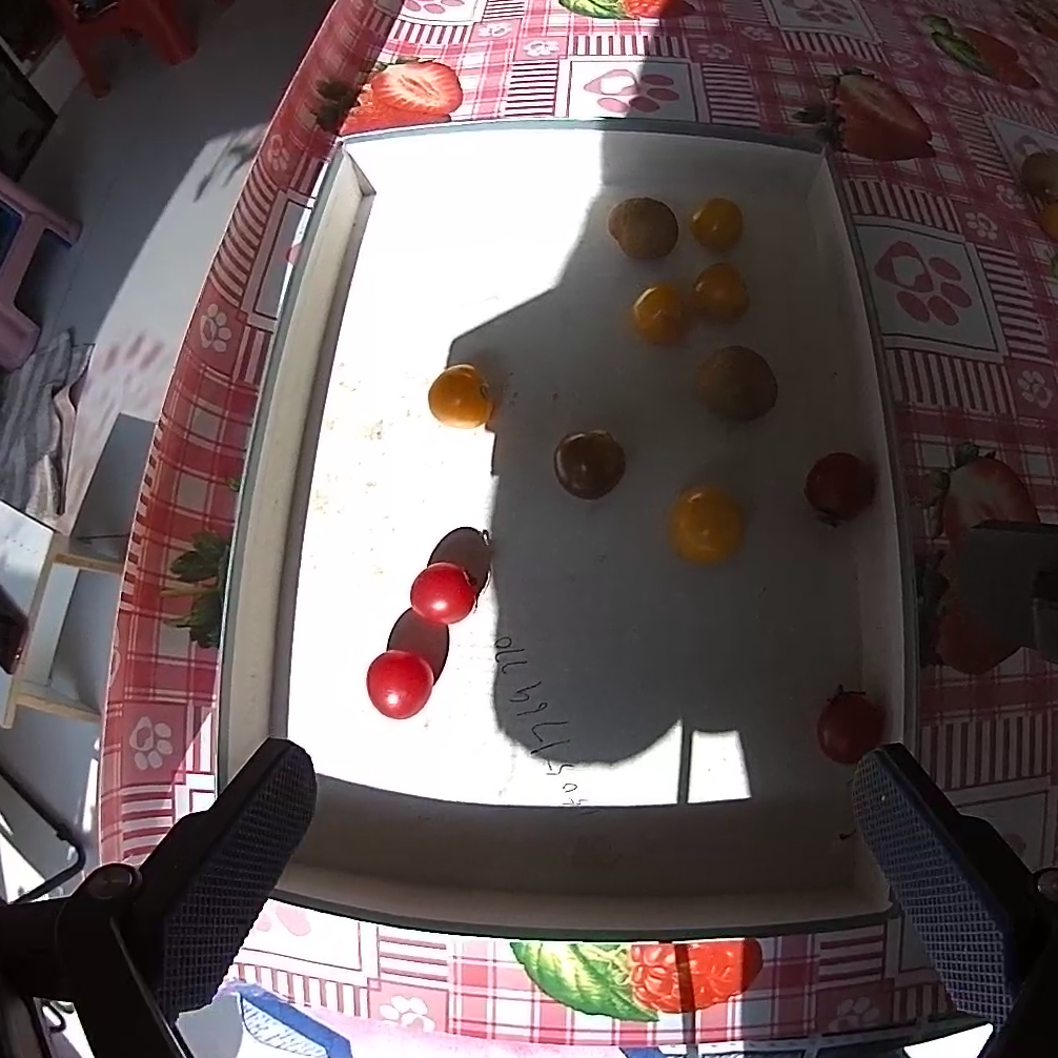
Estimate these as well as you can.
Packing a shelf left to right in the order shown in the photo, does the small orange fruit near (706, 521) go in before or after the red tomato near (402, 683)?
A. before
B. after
B. after
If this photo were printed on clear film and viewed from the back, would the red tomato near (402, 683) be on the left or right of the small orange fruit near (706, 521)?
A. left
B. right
B. right
